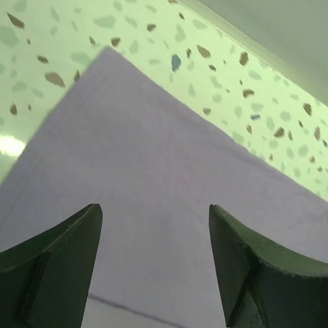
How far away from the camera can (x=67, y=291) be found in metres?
0.10

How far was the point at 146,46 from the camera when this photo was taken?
0.31 meters

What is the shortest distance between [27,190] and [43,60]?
0.13 meters

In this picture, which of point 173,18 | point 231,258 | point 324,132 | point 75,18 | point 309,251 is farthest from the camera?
point 324,132

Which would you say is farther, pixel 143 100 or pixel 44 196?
pixel 143 100

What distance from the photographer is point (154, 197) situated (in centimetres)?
30.2

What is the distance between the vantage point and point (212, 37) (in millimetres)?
343

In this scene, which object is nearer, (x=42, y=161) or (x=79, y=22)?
(x=42, y=161)

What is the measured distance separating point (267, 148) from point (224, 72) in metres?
0.12

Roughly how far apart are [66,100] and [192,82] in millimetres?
150

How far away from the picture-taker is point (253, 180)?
1.152ft

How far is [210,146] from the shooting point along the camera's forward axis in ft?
1.09

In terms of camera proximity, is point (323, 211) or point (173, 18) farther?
point (323, 211)

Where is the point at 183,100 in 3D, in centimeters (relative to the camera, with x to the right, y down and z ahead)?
(2.4, -7.7, 32.3)

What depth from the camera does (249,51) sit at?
0.36 m

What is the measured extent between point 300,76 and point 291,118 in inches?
2.81

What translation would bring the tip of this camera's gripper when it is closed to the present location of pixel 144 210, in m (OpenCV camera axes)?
(-0.016, 0.027, 0.149)

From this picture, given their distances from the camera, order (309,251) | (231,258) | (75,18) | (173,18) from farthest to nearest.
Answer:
(309,251), (173,18), (75,18), (231,258)

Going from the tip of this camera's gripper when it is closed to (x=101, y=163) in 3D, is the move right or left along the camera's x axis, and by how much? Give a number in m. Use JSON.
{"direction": "left", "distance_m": 0.061}

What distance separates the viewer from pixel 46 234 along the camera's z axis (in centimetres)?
9.9

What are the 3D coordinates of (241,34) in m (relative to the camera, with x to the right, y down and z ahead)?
(0.107, -0.178, 0.363)

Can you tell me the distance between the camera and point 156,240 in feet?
0.98

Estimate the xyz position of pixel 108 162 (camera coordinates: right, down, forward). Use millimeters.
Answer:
(-60, -2, 287)

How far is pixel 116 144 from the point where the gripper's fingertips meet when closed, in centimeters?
15.8

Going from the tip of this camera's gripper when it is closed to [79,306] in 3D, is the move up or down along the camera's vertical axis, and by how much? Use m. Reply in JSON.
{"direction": "down", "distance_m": 0.034}

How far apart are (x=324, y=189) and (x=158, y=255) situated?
277 mm

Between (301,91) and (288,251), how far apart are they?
376mm
